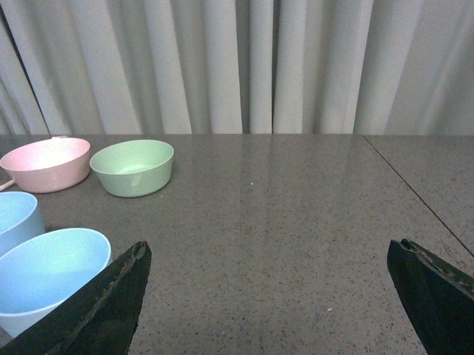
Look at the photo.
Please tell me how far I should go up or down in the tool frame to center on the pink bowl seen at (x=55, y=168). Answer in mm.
down 117 millimetres
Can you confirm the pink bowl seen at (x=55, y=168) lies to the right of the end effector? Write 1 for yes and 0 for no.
0
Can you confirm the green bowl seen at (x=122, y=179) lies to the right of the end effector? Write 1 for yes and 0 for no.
0
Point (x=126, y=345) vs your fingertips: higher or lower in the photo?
lower
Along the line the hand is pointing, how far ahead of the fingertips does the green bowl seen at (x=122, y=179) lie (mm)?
257 millimetres
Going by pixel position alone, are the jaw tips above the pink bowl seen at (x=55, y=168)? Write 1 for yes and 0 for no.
0
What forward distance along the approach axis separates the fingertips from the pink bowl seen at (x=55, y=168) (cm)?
28.1 centimetres
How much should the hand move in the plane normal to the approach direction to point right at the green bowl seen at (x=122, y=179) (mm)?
left 159 millimetres, then down 121 millimetres
